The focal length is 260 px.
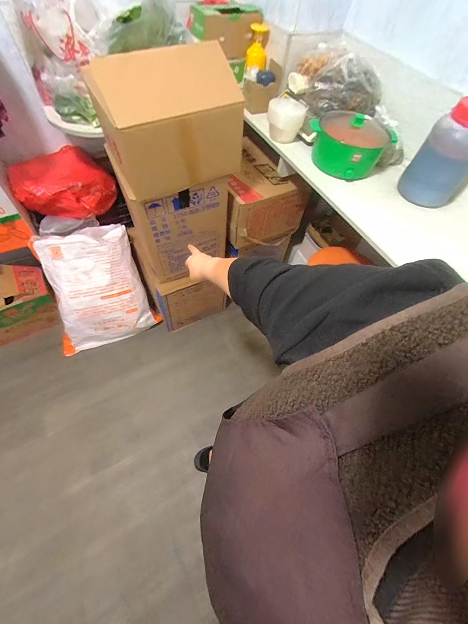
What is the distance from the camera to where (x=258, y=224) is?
122.0 centimetres

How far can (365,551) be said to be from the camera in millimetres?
165

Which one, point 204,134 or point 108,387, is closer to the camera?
point 204,134

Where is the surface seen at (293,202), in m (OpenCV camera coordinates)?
(0.285, -0.521, 1.269)

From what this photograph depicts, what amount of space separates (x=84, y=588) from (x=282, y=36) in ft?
7.058

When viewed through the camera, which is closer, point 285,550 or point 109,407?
point 285,550

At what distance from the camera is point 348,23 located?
105.3cm

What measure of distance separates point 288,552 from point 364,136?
1.235 metres

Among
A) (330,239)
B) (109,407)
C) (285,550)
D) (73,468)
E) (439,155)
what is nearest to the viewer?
(285,550)

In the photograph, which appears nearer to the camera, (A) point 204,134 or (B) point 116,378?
(A) point 204,134

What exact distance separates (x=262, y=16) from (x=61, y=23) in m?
0.697

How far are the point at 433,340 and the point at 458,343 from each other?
12 millimetres

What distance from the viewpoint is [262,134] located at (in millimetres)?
1112

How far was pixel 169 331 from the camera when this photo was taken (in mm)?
1587

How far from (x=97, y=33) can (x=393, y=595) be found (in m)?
1.117

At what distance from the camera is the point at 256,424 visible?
262 mm

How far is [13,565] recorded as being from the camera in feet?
3.222

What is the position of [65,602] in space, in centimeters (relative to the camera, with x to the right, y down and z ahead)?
(-62.2, 107.2, 96.1)

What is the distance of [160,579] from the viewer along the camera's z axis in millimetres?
1019

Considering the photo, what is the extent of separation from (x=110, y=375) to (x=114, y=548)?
30.19 inches

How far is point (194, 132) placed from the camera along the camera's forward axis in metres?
0.776

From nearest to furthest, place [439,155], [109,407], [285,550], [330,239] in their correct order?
[285,550]
[439,155]
[109,407]
[330,239]

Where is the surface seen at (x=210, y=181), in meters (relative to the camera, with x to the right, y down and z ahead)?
(-0.085, -0.462, 0.939)
